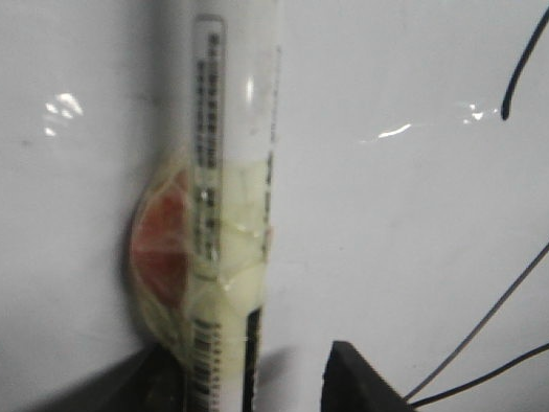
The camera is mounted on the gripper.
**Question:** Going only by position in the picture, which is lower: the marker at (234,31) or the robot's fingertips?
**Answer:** the robot's fingertips

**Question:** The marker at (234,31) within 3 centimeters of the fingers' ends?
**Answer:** no

